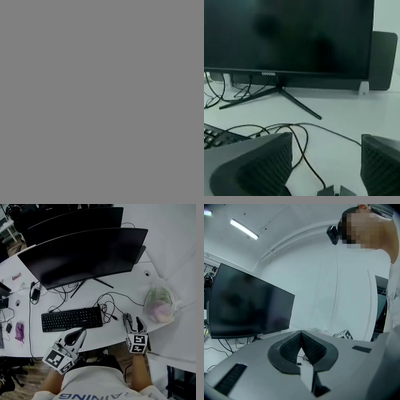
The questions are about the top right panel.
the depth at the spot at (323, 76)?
Roughly 425 millimetres from the viewpoint.
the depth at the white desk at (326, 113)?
Roughly 449 millimetres from the viewpoint.
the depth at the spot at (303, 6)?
Roughly 343 millimetres from the viewpoint.
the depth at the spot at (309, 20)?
Roughly 358 millimetres from the viewpoint.
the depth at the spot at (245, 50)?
Roughly 427 millimetres from the viewpoint.
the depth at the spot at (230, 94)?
Roughly 564 millimetres from the viewpoint.
